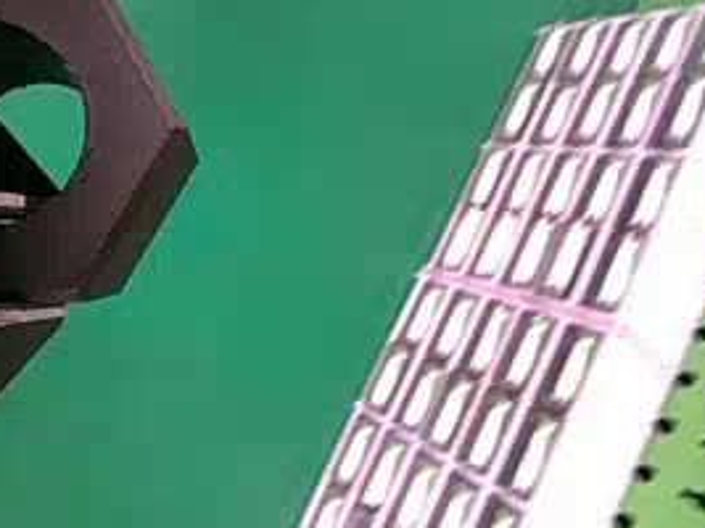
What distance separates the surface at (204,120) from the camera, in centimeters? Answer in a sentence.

Along the camera's viewing axis, the surface at (204,120) is 46.4 centimeters out.

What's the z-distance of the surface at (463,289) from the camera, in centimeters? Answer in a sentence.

From the viewpoint of this photo, the surface at (463,289) is 60.9 centimeters away.

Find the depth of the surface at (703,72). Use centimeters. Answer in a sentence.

Judging by eye, the surface at (703,72) is 53.5 centimeters from the camera.

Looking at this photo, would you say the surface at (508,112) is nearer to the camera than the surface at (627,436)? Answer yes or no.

No

